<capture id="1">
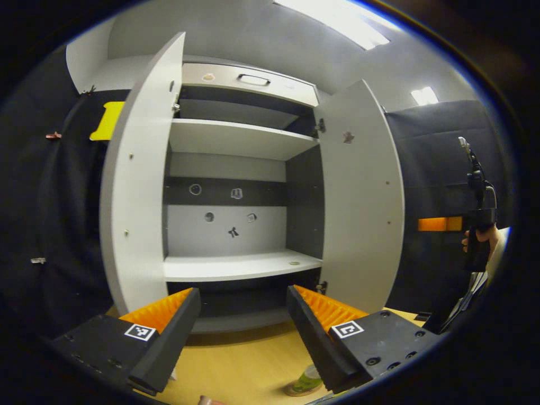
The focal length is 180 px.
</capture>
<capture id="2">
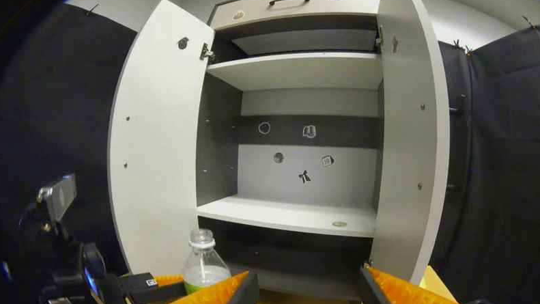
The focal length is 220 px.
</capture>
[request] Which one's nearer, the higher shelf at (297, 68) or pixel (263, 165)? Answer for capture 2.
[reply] The higher shelf at (297, 68) is closest.
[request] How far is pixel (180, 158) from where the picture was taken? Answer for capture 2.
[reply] 514 mm or so.
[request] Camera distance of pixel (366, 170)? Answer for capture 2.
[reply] I'd estimate 627 mm.
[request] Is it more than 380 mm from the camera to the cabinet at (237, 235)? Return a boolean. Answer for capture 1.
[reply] true
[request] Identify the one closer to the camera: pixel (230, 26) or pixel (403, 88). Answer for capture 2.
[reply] Should be pixel (403, 88).
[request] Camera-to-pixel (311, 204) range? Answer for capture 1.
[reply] Maybe 627 mm.
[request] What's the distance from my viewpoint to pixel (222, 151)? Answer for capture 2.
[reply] It's roughly 688 mm from the lens.
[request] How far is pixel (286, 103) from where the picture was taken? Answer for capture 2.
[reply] 733 mm.
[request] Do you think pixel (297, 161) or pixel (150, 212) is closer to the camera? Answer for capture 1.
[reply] That would be pixel (150, 212).
